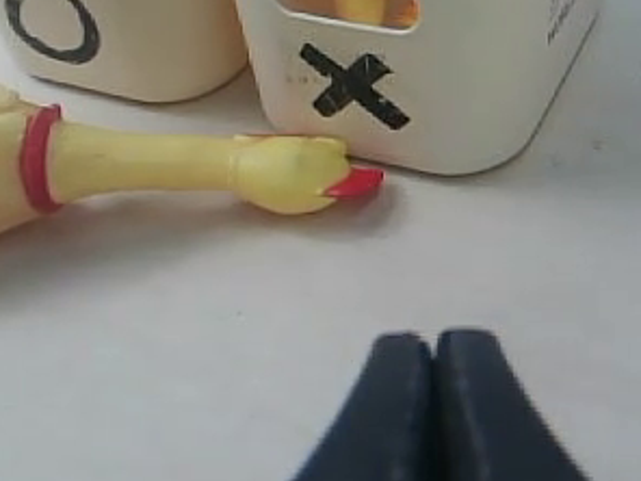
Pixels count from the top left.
[request] Camera-wise, the spot at (395, 24) or the spot at (234, 44), which is closer?
[reply] the spot at (395, 24)
[request] If you stretched a string from the spot at (395, 24) straight to the spot at (616, 274), how long would it be (mm)?
[reply] approx. 165mm
[request] Compare the spot at (178, 189) with the spot at (31, 447): which one is closer to the camera?
[reply] the spot at (31, 447)
[request] Which one is farther, camera-wise: the spot at (204, 191) or the spot at (616, 274)?
[reply] the spot at (204, 191)
[request] Quick one: depth of the spot at (592, 98) (mm)?
[reply] approx. 588mm
[request] I'm wondering how far the spot at (234, 44) is from the spot at (592, 98). (in mm)
[reply] approx. 207mm
